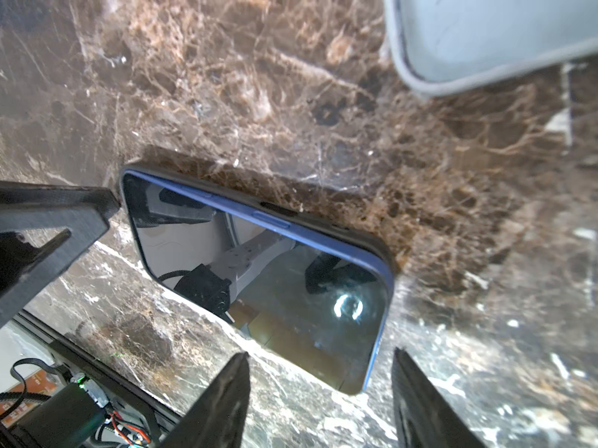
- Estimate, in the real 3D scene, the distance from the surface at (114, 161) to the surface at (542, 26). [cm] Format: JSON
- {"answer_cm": 20.1}
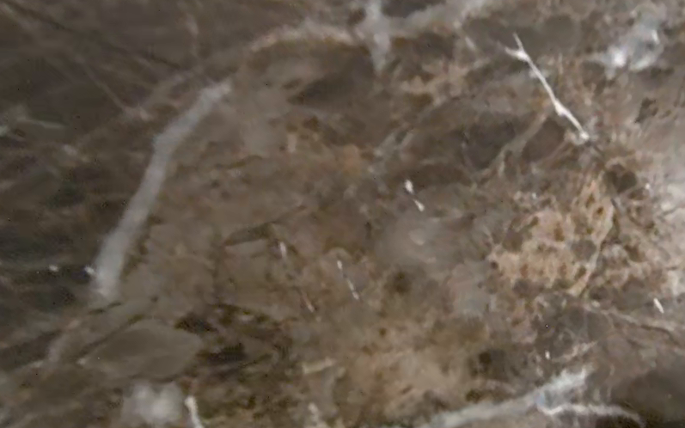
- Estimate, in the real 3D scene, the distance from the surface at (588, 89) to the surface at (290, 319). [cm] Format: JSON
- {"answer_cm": 7.7}
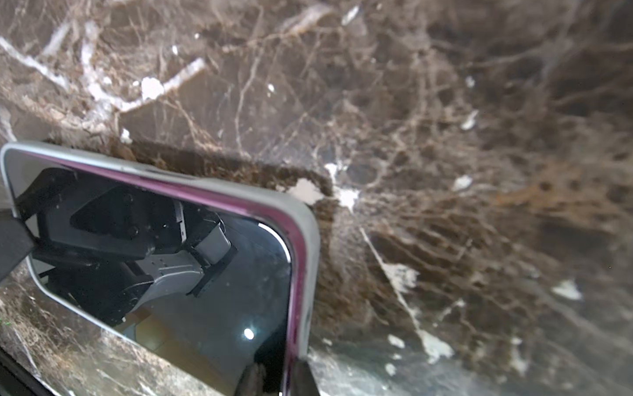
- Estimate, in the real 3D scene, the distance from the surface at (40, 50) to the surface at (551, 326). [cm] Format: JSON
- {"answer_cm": 19.2}
